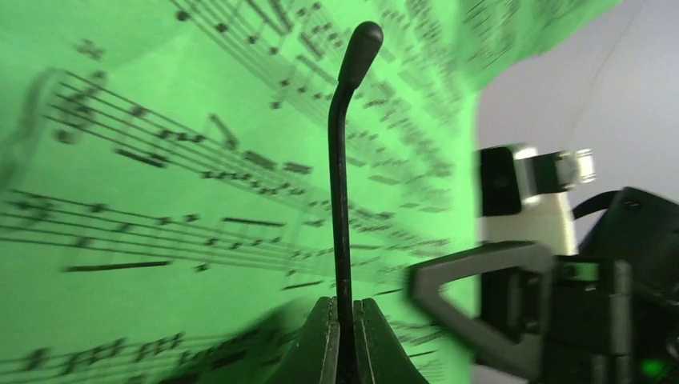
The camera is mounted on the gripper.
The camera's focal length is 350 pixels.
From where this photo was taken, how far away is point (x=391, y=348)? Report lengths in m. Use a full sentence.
The range from the camera to point (x=391, y=348) is 0.064 metres.
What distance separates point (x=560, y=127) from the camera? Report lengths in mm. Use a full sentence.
From the viewpoint of this photo, point (x=560, y=127) is 715 millimetres away.
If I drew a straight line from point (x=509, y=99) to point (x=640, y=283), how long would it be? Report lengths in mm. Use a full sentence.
As the crow flies, point (x=509, y=99) to point (x=640, y=283) is 647 millimetres.
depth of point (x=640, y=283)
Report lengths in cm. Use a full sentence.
In camera coordinates, point (x=640, y=283) has a depth of 20.5 centimetres.
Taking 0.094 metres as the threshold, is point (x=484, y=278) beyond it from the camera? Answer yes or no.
Yes
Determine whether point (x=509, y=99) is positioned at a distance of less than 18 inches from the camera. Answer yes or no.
No
